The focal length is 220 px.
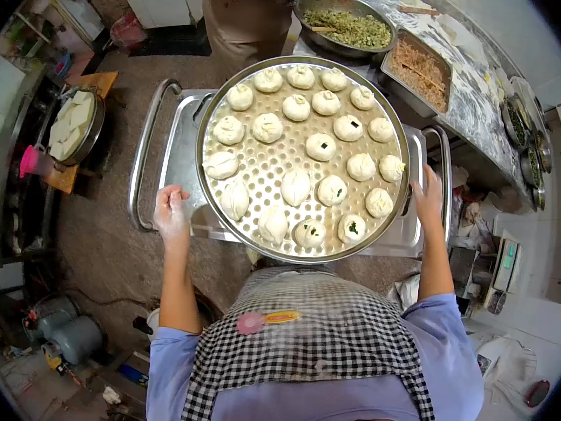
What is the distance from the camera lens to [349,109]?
1.597 ft

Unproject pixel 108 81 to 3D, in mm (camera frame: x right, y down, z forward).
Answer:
(-1122, -858, 877)

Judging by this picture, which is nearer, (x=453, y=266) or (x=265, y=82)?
(x=265, y=82)

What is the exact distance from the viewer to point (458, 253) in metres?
1.295

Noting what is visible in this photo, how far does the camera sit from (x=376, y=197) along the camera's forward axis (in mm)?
437

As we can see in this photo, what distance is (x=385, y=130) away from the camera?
1.439 feet

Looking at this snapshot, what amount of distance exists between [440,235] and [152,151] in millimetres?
749

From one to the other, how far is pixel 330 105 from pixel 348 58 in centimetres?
27.7

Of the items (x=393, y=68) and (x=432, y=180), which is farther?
(x=393, y=68)

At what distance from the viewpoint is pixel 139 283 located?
1.180 m

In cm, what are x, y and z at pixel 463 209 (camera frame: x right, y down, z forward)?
(157.1, -1.1, 135.4)

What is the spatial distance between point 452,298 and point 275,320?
0.339 metres

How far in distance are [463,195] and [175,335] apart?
208.8 cm

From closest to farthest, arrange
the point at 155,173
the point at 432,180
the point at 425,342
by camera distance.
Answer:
the point at 425,342 → the point at 432,180 → the point at 155,173

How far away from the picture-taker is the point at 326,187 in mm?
431

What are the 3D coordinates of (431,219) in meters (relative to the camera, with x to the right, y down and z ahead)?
(0.295, 0.016, 0.346)

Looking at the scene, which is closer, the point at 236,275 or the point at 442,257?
the point at 442,257

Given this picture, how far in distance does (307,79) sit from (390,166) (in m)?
0.281

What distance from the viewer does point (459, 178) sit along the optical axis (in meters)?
1.084

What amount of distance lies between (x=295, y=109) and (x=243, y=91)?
122mm

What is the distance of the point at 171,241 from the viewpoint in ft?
1.067

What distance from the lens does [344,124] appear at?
1.434ft

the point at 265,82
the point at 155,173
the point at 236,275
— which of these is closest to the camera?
the point at 265,82
